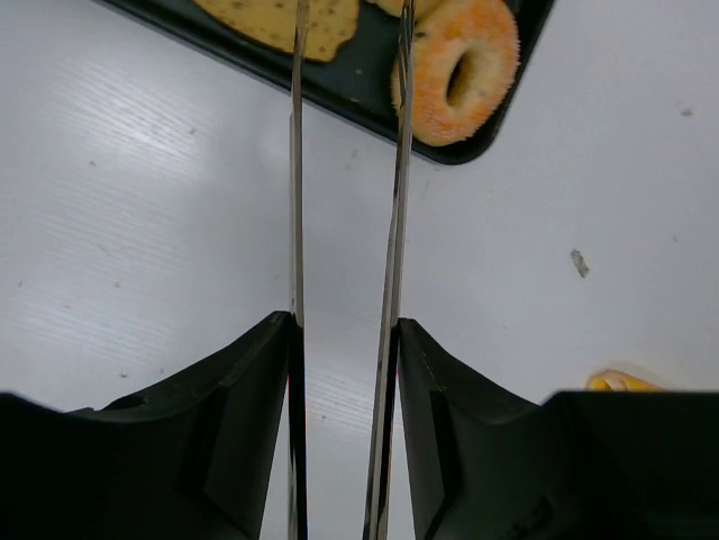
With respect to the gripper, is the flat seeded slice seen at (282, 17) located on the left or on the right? left
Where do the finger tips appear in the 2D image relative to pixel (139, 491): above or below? above
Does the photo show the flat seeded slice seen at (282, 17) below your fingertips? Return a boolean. false
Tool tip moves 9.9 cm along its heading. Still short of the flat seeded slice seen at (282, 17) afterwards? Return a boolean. true
